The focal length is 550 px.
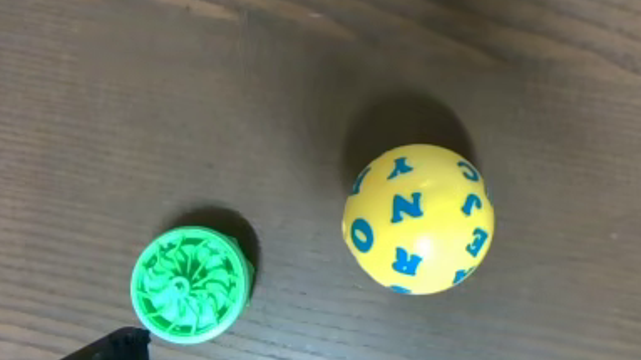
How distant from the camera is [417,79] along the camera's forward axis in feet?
0.917

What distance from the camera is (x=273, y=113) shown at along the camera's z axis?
285 mm

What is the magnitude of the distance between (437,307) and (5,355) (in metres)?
0.208

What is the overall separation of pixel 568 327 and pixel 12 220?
0.922 feet

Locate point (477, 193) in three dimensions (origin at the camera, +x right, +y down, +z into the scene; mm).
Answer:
(65, 6, 217)

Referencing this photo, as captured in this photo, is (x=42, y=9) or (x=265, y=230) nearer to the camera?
(x=265, y=230)

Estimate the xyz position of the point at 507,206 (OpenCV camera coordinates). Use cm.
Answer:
(9.6, 1.4, 26.9)

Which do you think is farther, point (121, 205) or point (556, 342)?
point (121, 205)

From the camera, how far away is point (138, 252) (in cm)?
28.4

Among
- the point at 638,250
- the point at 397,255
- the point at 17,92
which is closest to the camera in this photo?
the point at 397,255

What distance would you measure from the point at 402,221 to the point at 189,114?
13.4 centimetres

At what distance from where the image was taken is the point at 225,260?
0.257 meters

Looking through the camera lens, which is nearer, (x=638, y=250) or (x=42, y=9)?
(x=638, y=250)

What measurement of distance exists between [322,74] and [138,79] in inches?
3.68

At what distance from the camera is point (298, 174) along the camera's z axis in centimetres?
28.1

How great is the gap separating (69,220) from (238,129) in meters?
0.093

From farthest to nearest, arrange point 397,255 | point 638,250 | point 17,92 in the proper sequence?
point 17,92 → point 638,250 → point 397,255

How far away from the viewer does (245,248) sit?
0.280 meters

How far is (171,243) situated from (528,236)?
0.172 meters

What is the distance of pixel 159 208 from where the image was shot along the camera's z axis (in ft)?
0.936

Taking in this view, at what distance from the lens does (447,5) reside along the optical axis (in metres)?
0.281

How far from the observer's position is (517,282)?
266 mm

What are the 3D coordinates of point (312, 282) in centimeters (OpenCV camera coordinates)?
(-0.3, 5.1, 27.5)
